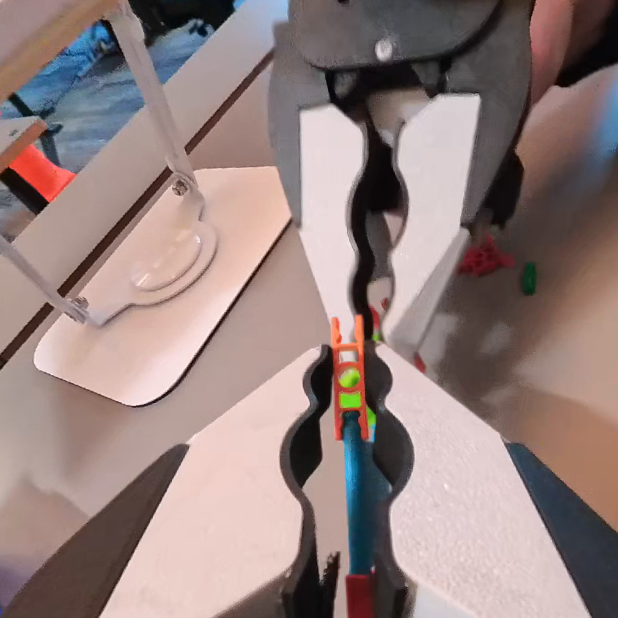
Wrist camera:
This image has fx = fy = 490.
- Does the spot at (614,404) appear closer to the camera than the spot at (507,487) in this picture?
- No.
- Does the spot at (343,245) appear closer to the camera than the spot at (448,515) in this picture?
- No.
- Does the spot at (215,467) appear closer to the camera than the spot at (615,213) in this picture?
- Yes.
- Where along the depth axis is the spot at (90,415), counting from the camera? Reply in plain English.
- Around 0.331 m.
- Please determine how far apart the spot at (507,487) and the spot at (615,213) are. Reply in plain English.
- Estimated: 0.232 m.
